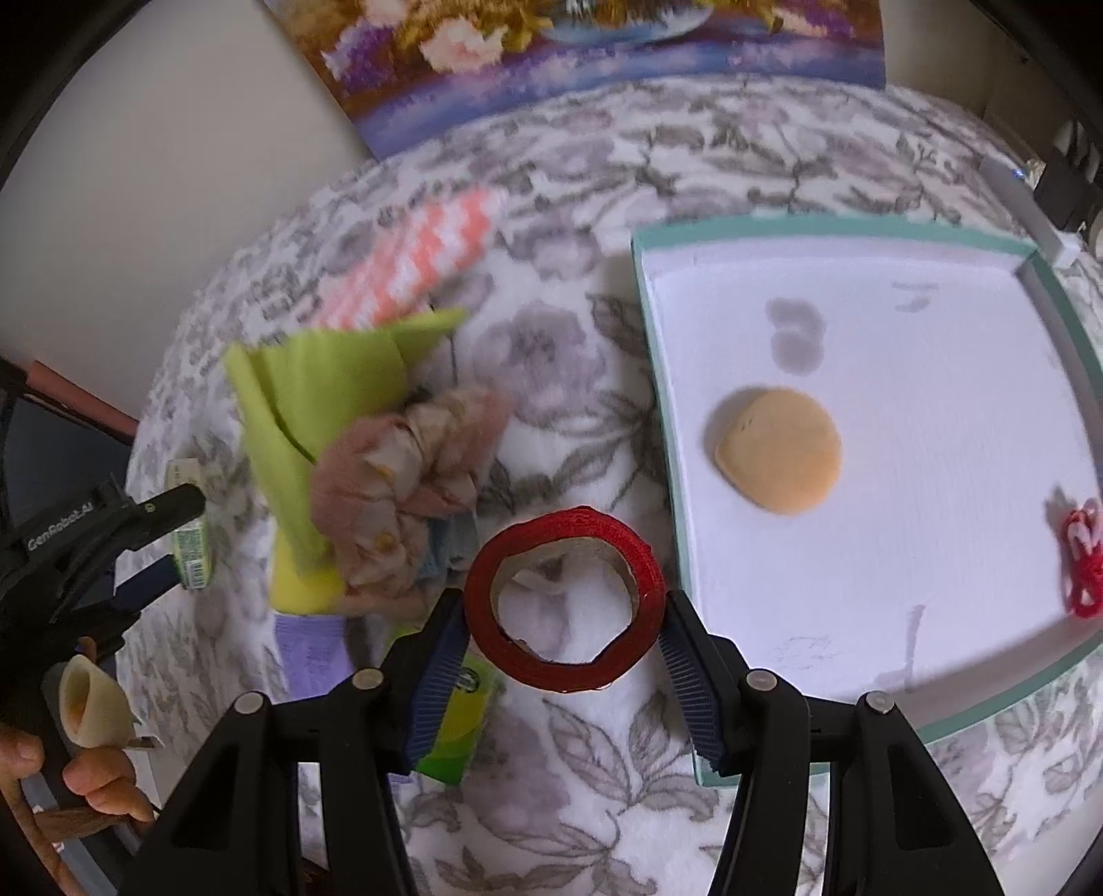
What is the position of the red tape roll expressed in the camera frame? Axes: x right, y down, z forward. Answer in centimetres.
(-1.1, 1.7, 12.0)
